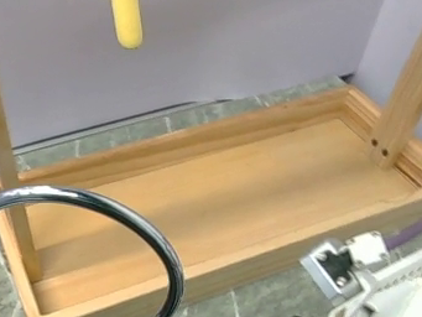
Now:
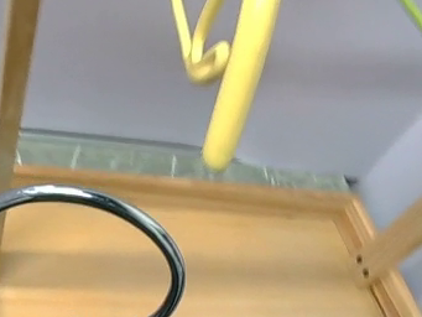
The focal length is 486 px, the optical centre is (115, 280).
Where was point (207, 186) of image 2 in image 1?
[203, 128]
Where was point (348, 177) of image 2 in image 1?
[342, 75]
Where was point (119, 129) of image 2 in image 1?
[108, 112]
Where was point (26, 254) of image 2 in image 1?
[59, 245]
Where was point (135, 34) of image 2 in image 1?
[88, 20]
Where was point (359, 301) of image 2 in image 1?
[388, 181]
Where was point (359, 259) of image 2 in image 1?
[374, 142]
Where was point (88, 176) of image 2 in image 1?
[92, 159]
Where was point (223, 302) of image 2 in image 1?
[252, 226]
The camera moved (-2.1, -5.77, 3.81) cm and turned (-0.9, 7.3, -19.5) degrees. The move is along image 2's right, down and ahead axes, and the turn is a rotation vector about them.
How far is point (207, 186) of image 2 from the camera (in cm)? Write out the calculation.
In image 1: (203, 128)
Lens distortion: small
With the camera's turn undone = (203, 128) rotated by (0.9, -7.3, 19.5) degrees = (188, 150)
Disparity in y = 150 − 186 = -36 px
Pixels from centre = 150 − 280 = -130 px
Depth = (focal length × move down − pixels from centre × move ahead) / disparity = (486 × (-5.77) − (-130) × 3.81) / (-36) = (-2804.22 − (-495.3)) / (-36) = -2308.92 / (-36) = 64.1 cm
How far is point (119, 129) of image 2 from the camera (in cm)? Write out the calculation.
In image 1: (108, 112)
Lens distortion: small
With the camera's turn undone = (108, 112) rotated by (0.9, -7.3, 19.5) degrees = (105, 100)
Disparity in y = 100 − 129 = -29 px
Pixels from centre = 100 − 280 = -180 px
Depth = (focal length × move down − pixels from centre × move ahead) / disparity = (486 × (-5.77) − (-180) × 3.81) / (-29) = (-2804.22 − (-685.8)) / (-29) = -2118.42 / (-29) = 73.0 cm
